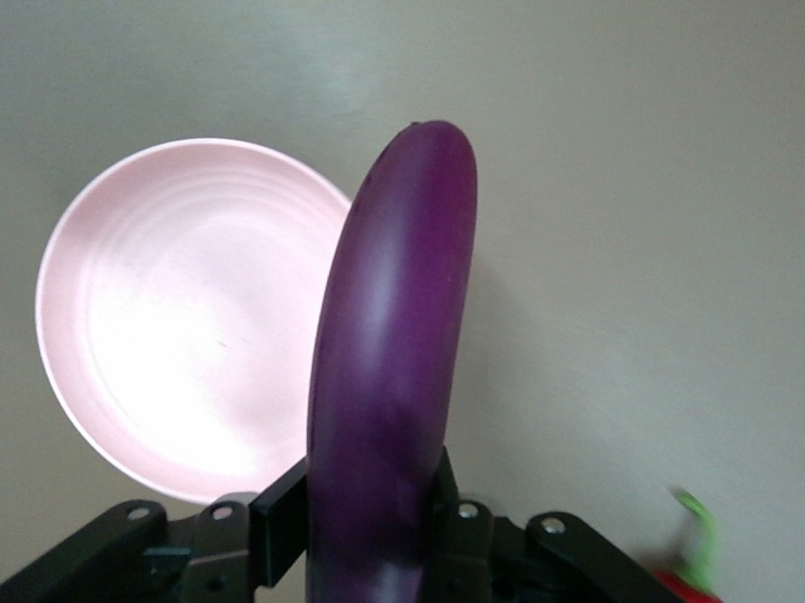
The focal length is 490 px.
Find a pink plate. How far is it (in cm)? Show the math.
Location: (164, 327)
Edge pixels: (149, 486), (212, 140)
Size in the image = sqrt((212 - 149)^2 + (486 - 140)^2) = 352 px
Real size ≈ 19.4 cm
Depth = focal length * real size / size in the image = 490 * 19.4 / 352 = 27.0 cm
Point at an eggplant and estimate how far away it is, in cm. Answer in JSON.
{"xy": [390, 351], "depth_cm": 11.1}
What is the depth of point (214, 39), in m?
0.27
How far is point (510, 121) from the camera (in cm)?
26.8
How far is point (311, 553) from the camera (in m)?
0.12
